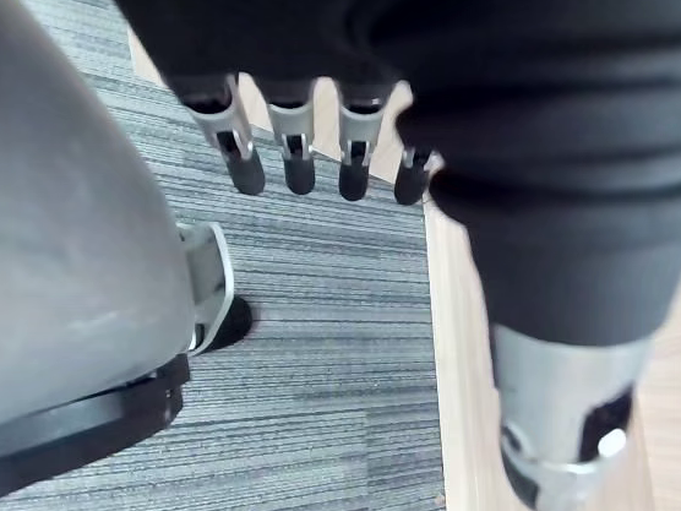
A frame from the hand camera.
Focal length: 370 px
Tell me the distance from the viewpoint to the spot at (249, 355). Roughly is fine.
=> 44 centimeters
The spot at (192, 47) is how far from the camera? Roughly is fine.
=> 7 centimeters
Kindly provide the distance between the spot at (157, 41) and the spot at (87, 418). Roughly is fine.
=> 9 centimeters
